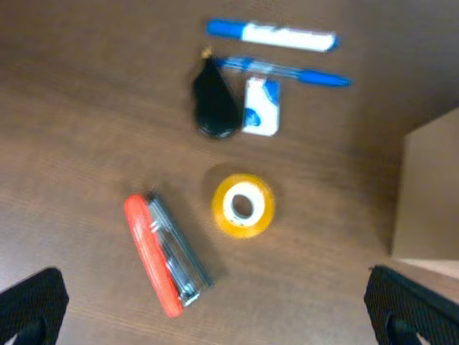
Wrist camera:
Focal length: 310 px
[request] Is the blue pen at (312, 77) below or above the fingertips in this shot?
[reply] above
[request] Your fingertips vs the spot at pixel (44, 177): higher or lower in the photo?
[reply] lower
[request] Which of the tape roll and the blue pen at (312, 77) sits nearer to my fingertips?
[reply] tape roll
